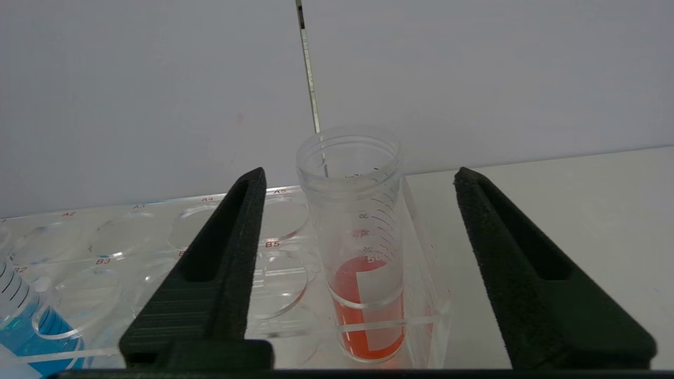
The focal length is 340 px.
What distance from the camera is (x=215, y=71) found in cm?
24.4

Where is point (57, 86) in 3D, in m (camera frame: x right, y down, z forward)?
(-0.202, -0.073, 0.245)

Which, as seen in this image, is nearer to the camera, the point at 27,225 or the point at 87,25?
the point at 87,25

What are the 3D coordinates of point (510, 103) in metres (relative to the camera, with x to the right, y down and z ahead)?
(0.143, -0.067, 0.273)

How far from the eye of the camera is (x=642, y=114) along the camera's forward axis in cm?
28.5

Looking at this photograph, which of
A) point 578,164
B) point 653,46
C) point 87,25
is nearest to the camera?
point 87,25

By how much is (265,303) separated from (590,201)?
0.261 m

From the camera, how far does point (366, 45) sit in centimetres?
23.9

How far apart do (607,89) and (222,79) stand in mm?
302

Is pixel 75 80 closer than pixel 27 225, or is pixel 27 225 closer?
pixel 75 80

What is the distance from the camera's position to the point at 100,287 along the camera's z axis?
0.237 meters

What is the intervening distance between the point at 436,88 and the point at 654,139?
215 millimetres

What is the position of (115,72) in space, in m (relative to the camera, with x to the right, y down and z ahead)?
(-0.156, -0.082, 0.241)

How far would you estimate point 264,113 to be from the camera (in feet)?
0.866

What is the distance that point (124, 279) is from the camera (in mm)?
237

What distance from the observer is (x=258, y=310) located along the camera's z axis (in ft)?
0.678

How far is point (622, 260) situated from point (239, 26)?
11.68 inches

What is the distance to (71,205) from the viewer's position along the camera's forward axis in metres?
0.309

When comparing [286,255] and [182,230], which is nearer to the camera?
[286,255]

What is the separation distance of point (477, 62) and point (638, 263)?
0.171 meters

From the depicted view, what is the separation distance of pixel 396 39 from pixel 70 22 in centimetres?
21.8

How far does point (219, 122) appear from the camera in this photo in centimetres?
26.7

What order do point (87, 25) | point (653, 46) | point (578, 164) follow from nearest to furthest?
point (87, 25) → point (653, 46) → point (578, 164)
